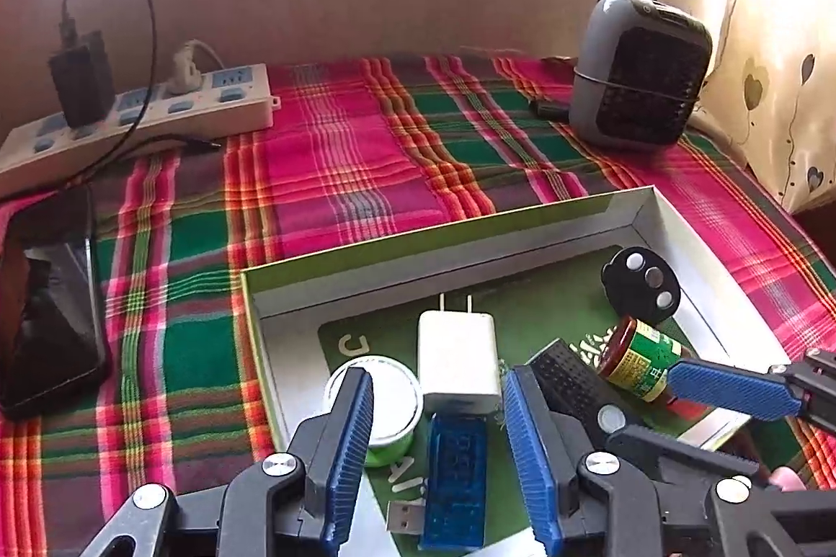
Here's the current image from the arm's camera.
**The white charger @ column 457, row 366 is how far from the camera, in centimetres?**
17.4 cm

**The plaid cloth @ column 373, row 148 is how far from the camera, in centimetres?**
30.9 cm

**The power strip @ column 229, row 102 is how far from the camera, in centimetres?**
28.5 cm

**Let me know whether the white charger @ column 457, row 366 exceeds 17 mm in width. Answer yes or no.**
Yes

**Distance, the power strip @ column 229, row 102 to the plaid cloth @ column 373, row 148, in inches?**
4.5 in

